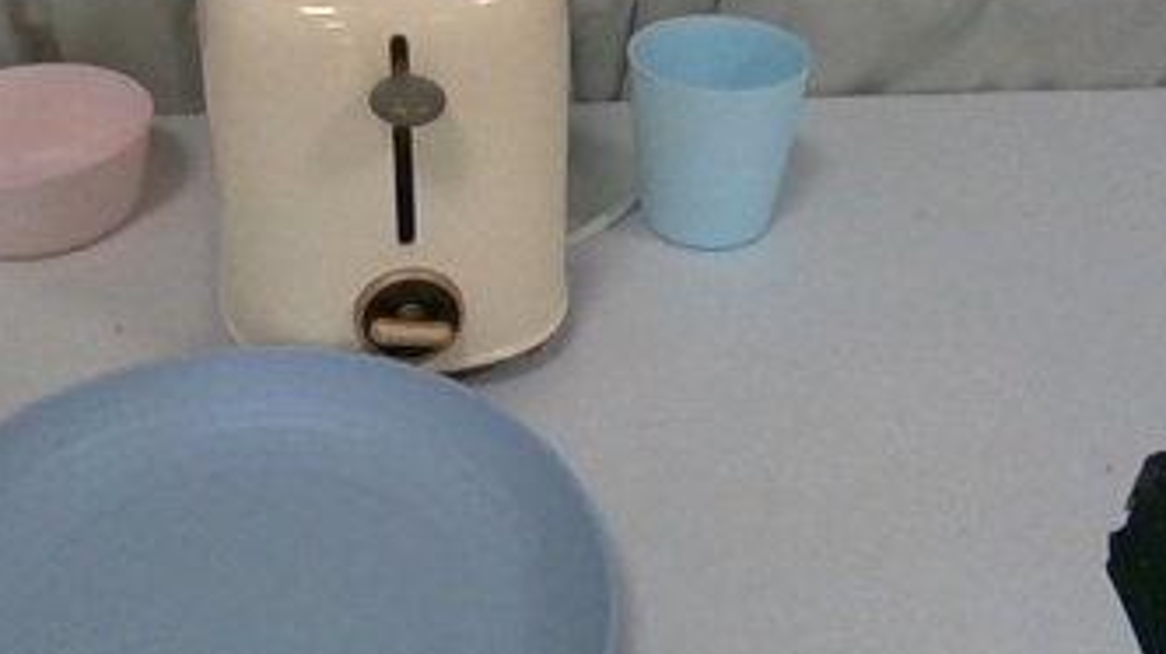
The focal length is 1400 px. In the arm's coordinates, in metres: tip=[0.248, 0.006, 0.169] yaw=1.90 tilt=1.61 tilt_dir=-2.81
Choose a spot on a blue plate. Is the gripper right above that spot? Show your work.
Blue plate: pixel (295, 585)
Where the gripper would land: below the image
Gap right in the image ≈ -0.044 m
Gap up in the image ≈ 0.256 m
Image right, in the arm's axes = (cos(yaw), sin(yaw)) = (cos(1.90), sin(1.90)) = (-0.323, 0.946)
Image up, in the arm's axes = (-sin(yaw), cos(yaw)) = (-0.946, -0.323)
Move = gap right × image right + gap up × image up = -0.044 × (-0.323, 0.946) + 0.256 × (-0.946, -0.323) = (-0.228, -0.124) m
Goal = tip + move = (0.248, 0.006) + (-0.228, -0.124) = (0.020, -0.118) m
Length of the move = √((-0.228)² + (-0.124)²) = 0.260 m
Lined up (within 0.02 m)? 0.260 ≥ 0.02, so no
